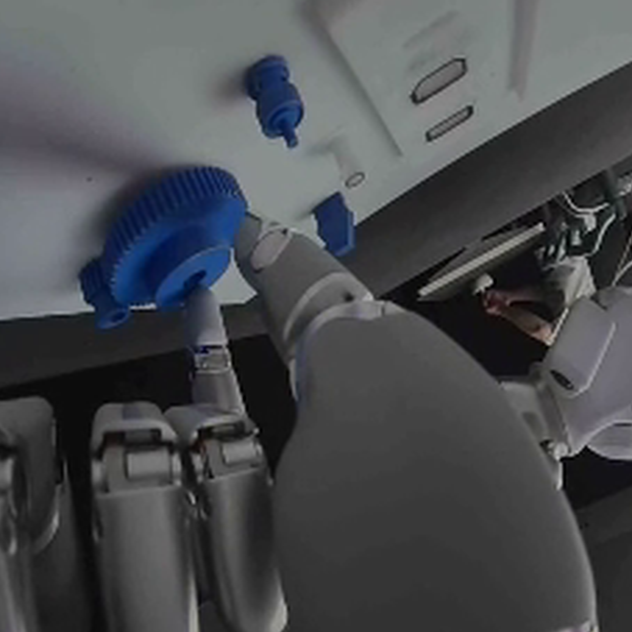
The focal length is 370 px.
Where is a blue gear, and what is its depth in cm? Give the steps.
Location: (174, 240)
Edge pixels: (106, 282), (242, 195)
Span in pixels = √((242 − 106)² + (282 − 195)²) = 161 px
True span ≈ 5.6 cm
Distance from the camera = focal length × true span ÷ span in pixels = 370 × 5.6 ÷ 161 = 12.9 cm
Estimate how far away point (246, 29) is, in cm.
7.7
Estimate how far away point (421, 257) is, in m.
0.463
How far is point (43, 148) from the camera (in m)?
0.077
